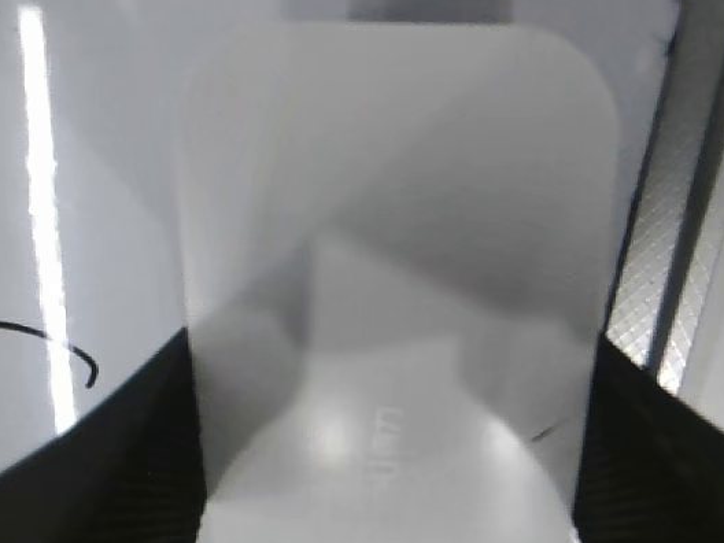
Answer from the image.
[INFO] range to the spot at column 698, row 381 (millimeters): 158
[INFO] the spot at column 66, row 357 to the spot at column 698, row 381 dist (millimeters): 155
[INFO] true distance the spot at column 122, row 246 to the spot at column 88, row 74 (millimeters): 40
[INFO] the spot at column 257, row 285 to the spot at column 543, row 167 dist (millimeters): 46
[INFO] depth reading for the spot at column 122, row 246 (millimeters): 162
[INFO] farther from lens, the spot at column 543, row 167 or the spot at column 88, row 74: spot at column 88, row 74
